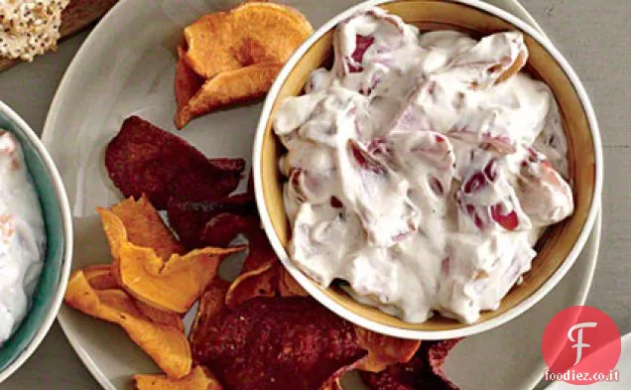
est. length of the dark red beet chip @ (x=166, y=166) - 5.5 centimeters
the dark red beet chip @ (x=166, y=166) span across - 3.0 centimeters
width (the creamy white dip @ (x=423, y=167)) - 11.0 centimeters
